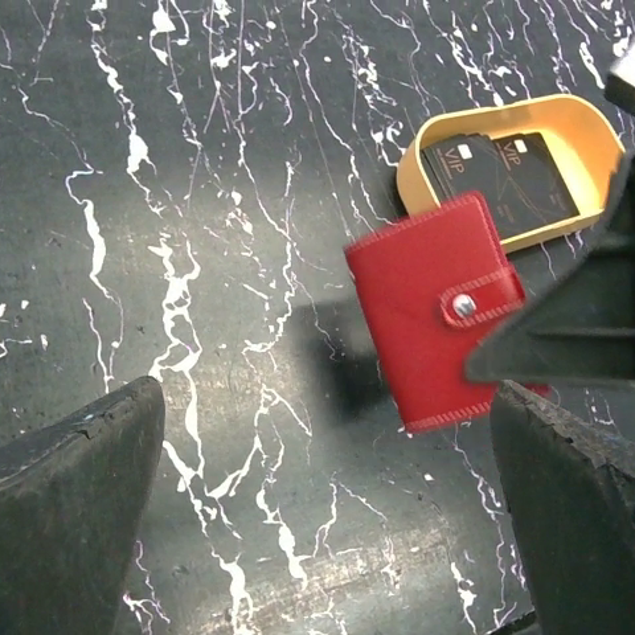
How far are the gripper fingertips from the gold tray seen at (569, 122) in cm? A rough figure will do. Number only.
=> 42
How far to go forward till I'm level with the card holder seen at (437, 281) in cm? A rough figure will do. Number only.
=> 11
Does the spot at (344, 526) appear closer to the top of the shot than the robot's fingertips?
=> no
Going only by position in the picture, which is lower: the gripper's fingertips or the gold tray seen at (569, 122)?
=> the gripper's fingertips
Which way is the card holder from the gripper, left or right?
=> right
